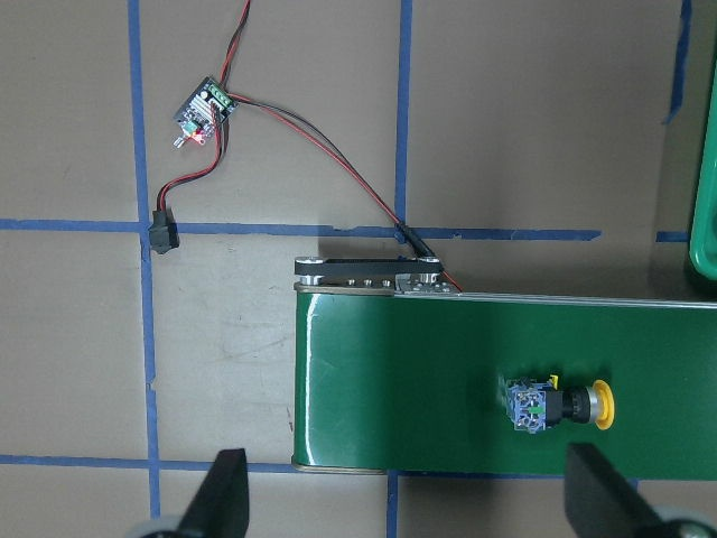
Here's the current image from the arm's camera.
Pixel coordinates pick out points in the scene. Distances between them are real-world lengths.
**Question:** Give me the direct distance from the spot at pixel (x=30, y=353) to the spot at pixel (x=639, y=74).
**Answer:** about 62.6 cm

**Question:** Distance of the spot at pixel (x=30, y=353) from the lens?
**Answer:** about 50.7 cm

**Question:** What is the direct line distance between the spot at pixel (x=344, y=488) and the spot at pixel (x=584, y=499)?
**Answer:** about 43.0 cm

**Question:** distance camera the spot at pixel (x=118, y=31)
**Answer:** about 45.9 cm

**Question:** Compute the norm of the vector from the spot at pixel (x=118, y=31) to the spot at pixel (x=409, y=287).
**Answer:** about 34.2 cm

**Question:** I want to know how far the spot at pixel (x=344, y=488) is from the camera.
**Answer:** about 52.4 cm

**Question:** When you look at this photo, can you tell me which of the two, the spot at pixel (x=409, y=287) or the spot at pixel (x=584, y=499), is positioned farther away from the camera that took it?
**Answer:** the spot at pixel (x=409, y=287)

